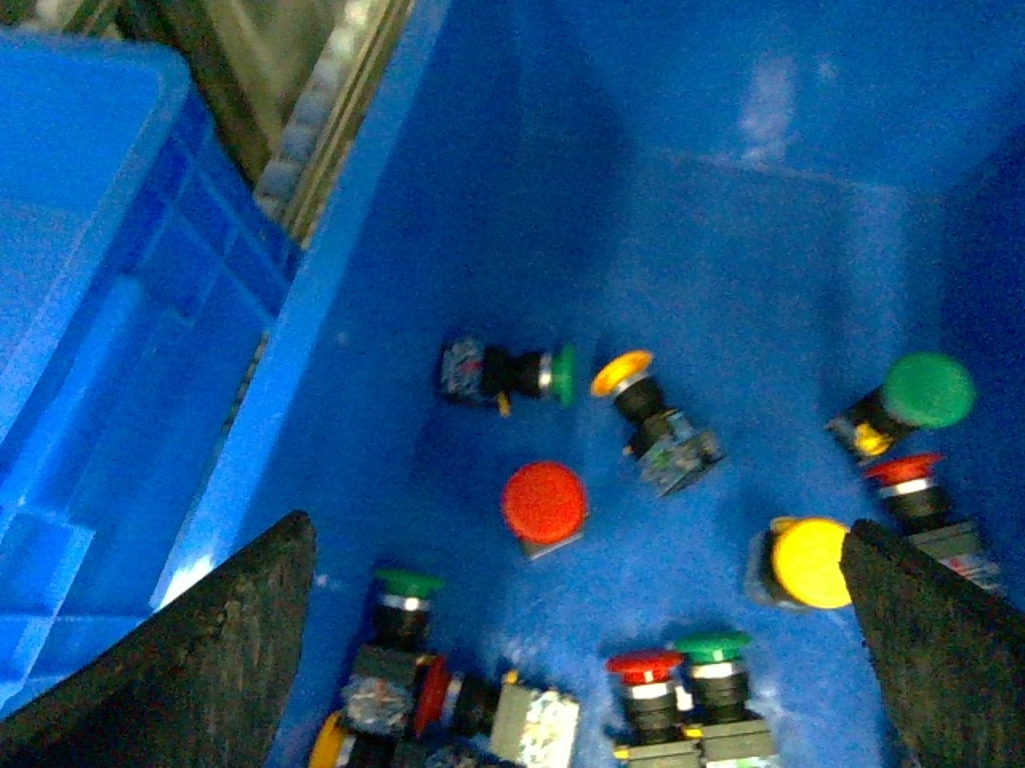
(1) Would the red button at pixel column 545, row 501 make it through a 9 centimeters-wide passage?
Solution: yes
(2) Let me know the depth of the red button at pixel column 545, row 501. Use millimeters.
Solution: around 294 millimeters
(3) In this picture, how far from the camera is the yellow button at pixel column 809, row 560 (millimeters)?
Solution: around 286 millimeters
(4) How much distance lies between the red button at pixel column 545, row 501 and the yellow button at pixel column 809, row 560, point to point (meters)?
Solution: around 0.122 meters
